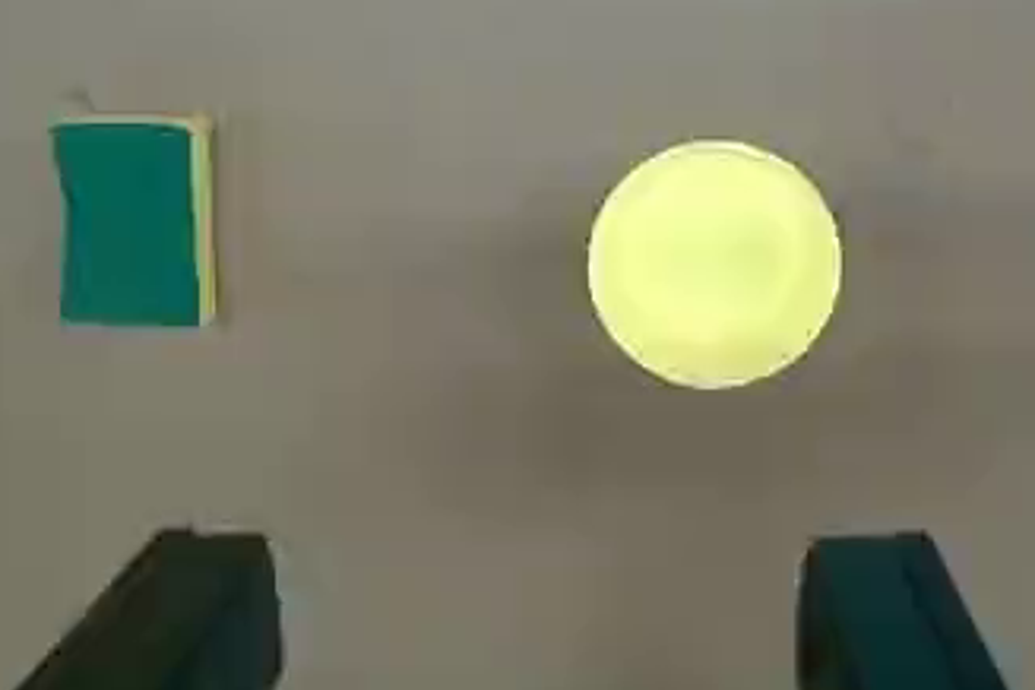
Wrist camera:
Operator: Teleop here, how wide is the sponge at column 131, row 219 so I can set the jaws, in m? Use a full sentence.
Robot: For the sponge at column 131, row 219, the width is 0.079m.
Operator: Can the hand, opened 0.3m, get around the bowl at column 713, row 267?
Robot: yes
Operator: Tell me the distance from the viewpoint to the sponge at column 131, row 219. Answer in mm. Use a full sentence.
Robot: From where the picture was taken, the sponge at column 131, row 219 is about 614mm away.
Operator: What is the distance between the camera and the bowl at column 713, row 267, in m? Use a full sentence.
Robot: The range from the camera to the bowl at column 713, row 267 is 0.600m.
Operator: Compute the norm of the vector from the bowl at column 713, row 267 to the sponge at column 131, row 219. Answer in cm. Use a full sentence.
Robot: As the crow flies, the bowl at column 713, row 267 to the sponge at column 131, row 219 is 29.3cm.
